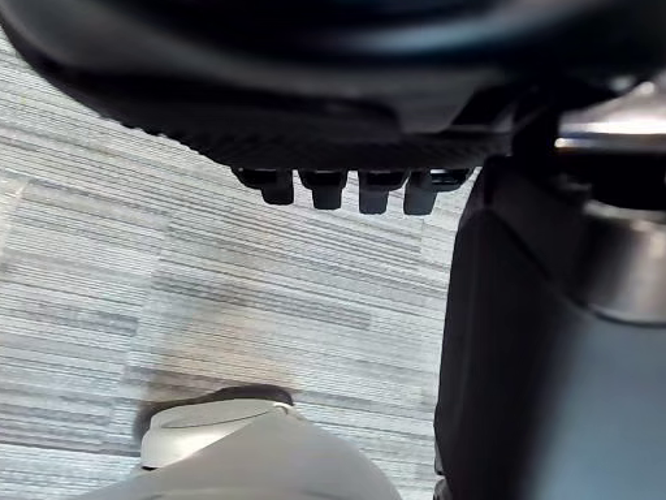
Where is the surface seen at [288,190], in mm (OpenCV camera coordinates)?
(-14, -19, 123)

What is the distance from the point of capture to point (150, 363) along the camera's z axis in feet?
1.625

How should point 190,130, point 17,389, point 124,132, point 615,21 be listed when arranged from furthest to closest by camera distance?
point 124,132 > point 17,389 > point 190,130 > point 615,21

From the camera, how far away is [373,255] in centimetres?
60.5

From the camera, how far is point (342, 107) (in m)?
0.050

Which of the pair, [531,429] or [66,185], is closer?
[531,429]

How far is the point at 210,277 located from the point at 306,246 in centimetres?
14.1

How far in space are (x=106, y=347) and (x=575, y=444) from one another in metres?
0.548

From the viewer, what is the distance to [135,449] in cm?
47.8

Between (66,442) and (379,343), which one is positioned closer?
(66,442)

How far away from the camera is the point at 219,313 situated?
52.7 cm

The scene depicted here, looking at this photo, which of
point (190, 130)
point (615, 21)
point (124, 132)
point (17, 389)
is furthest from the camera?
point (124, 132)

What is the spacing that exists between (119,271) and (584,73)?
0.554 metres

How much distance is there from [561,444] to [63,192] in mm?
597

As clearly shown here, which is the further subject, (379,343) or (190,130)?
(379,343)

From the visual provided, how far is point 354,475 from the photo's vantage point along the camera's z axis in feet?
0.398

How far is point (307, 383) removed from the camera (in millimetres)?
541

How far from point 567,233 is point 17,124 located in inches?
25.46

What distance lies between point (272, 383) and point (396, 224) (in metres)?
0.306

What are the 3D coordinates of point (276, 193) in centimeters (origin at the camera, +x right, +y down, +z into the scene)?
(-1.9, -1.9, 13.0)

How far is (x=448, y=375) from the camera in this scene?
6.1cm

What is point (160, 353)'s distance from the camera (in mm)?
500

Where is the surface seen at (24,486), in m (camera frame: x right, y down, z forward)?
(-0.344, 0.263, 0.443)
